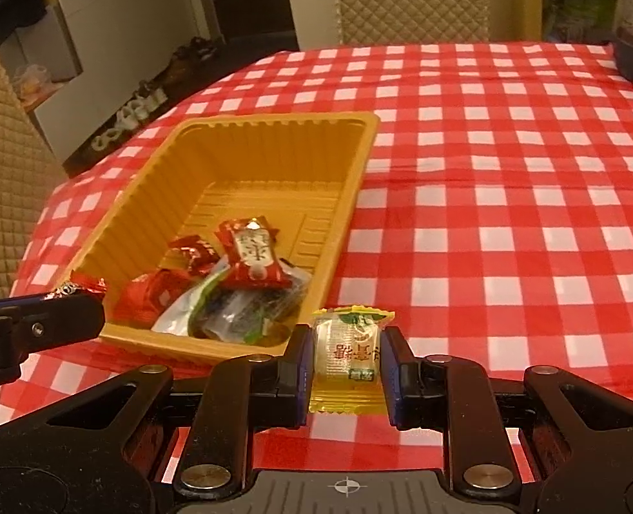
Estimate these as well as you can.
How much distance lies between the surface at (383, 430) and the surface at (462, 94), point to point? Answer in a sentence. The vector from the surface at (383, 430) to the surface at (462, 94) has a length of 44.5 centimetres.
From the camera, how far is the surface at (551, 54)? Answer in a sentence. The camera sees the surface at (551, 54) at a depth of 62.8 centimetres.
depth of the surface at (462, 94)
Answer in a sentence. From the lens, the surface at (462, 94) is about 56.5 centimetres away.
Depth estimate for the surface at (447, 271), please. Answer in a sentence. Seen from the camera, the surface at (447, 271) lies at a depth of 36.9 centimetres.
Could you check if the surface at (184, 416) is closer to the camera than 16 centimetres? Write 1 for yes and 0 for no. 1
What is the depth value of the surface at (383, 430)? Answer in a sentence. The surface at (383, 430) lies at roughly 28.4 centimetres from the camera.
